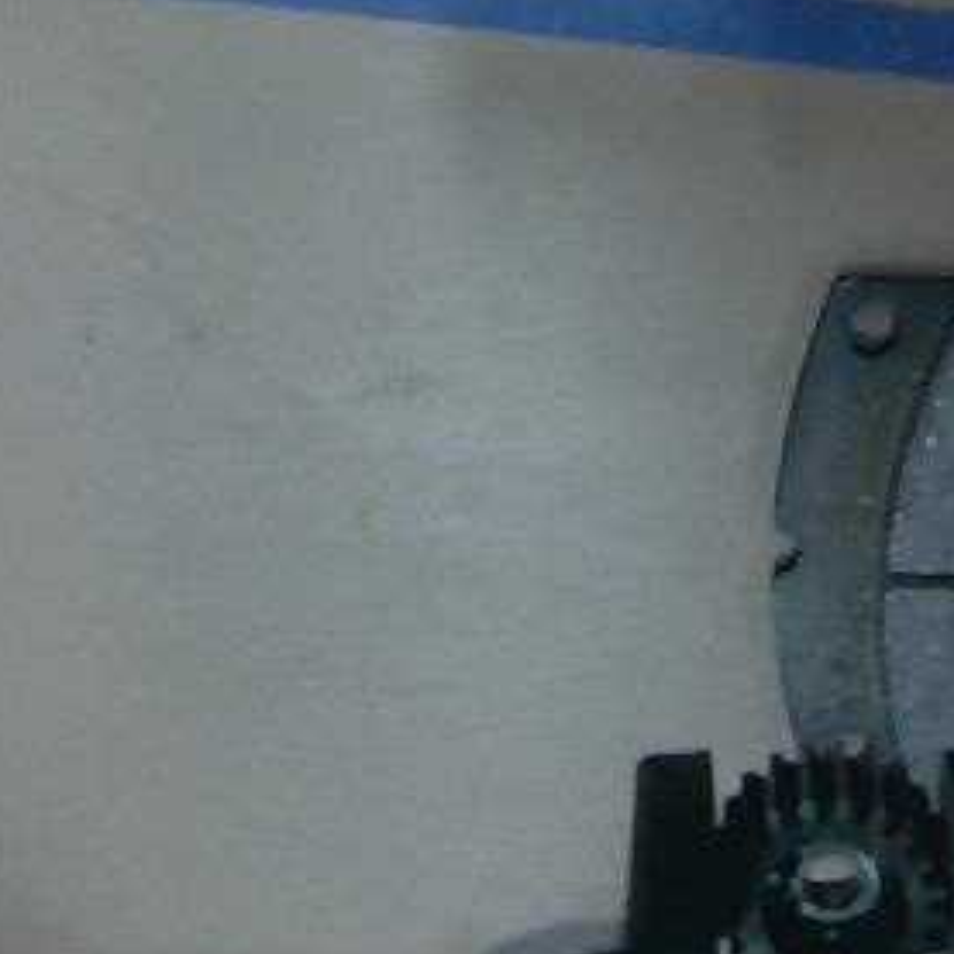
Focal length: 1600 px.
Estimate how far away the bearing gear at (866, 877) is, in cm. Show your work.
Physical span ≈ 1.7 cm
Edges: (738, 886), (941, 873)
Span in pixels = sqrt((941 - 738)^2 + (886 - 873)^2) = 203 px
Distance from the camera = focal length * physical span / span in pixels = 1600 * 1.7 / 203 = 13.4 cm
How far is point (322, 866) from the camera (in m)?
0.265
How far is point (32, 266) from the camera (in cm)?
22.4
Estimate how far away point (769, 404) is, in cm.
23.3
